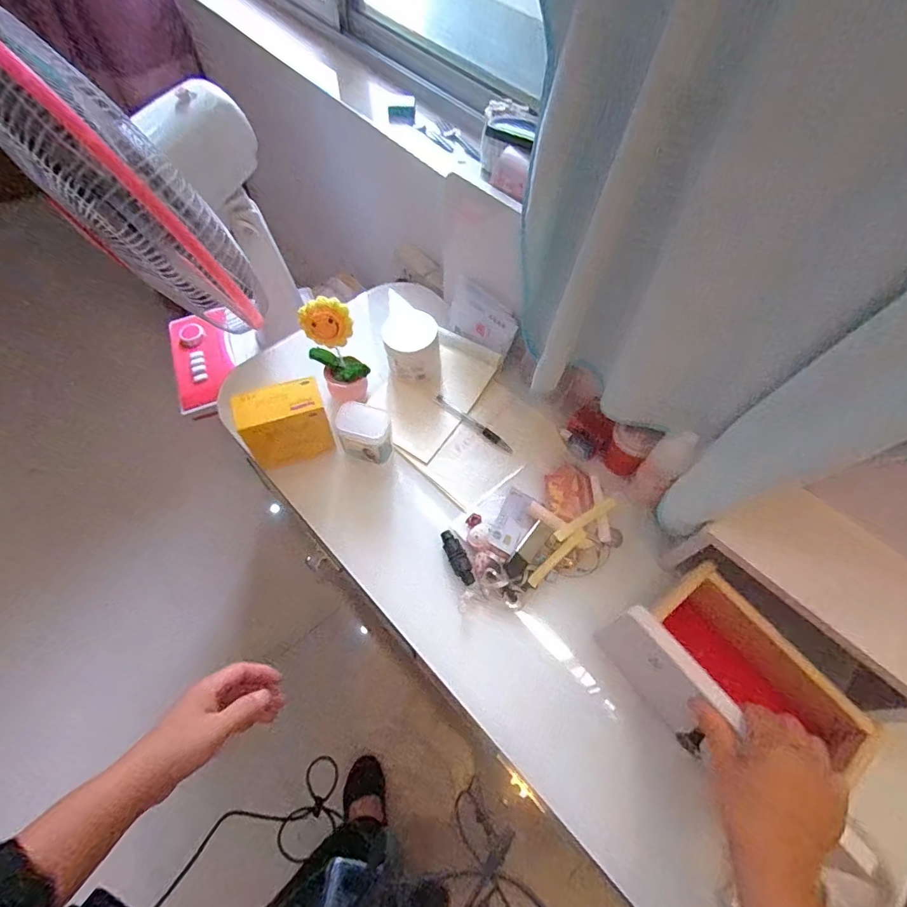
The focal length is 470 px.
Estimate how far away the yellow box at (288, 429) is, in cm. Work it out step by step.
Edge pixels: (235, 431), (324, 405)
Real span across the line of sight ≈ 11.5 cm
Span in the image = √((324 - 235)² + (431 - 405)²) = 93 px
Depth = focal length · real span / span in the image = 470 · 11.5 / 93 = 58.1 cm
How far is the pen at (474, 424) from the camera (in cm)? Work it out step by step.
Edge pixels: (435, 398), (512, 451)
Real span across the line of sight ≈ 13.1 cm
Span in the image = √((512 - 435)² + (451 - 398)²) = 93 px
Depth = focal length · real span / span in the image = 470 · 13.1 / 93 = 66.2 cm
